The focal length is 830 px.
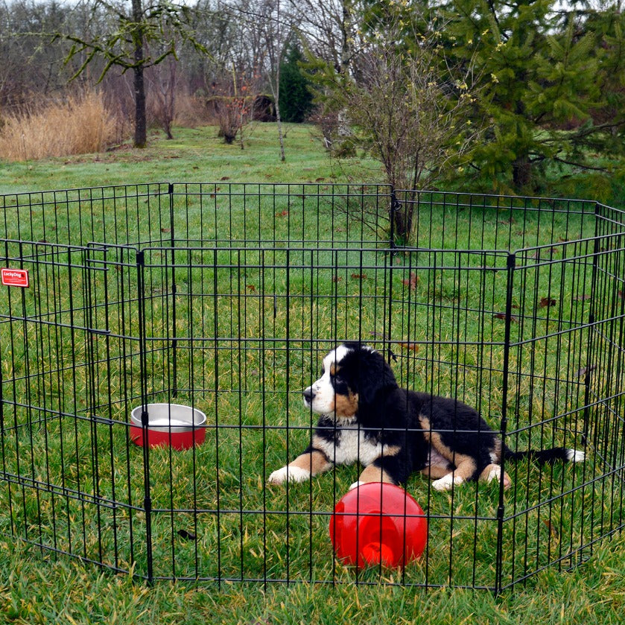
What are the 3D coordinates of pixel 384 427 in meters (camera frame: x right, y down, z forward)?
(0.34, 0.55, 3.95)

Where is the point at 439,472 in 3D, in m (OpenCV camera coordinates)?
(0.65, 0.82, 4.25)

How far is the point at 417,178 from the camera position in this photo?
878 cm

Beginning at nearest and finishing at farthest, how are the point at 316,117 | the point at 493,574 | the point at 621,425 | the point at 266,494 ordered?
the point at 493,574, the point at 266,494, the point at 621,425, the point at 316,117

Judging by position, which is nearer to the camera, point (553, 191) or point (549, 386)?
point (549, 386)

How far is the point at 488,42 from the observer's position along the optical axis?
11.0 meters

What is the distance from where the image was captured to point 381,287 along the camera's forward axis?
7.65 m

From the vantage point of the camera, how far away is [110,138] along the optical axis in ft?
68.8

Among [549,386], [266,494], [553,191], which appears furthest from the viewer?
[553,191]

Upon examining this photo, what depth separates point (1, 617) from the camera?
3.04m

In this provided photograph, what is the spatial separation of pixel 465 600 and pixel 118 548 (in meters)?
1.46

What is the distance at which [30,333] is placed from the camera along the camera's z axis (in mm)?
6339

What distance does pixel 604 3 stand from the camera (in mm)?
11897

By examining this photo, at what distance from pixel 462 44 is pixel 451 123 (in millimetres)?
2286

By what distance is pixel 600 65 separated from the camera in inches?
445

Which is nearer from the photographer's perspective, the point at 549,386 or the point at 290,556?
the point at 290,556

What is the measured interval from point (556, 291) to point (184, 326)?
3.55 meters

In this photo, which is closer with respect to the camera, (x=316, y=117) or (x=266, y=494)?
(x=266, y=494)

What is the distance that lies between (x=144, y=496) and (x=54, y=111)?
18.4 metres

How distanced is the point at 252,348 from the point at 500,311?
2298 mm

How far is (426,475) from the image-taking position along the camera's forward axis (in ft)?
13.9

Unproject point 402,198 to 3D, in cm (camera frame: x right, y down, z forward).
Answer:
(100, -127, 929)

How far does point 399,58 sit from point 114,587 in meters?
7.97
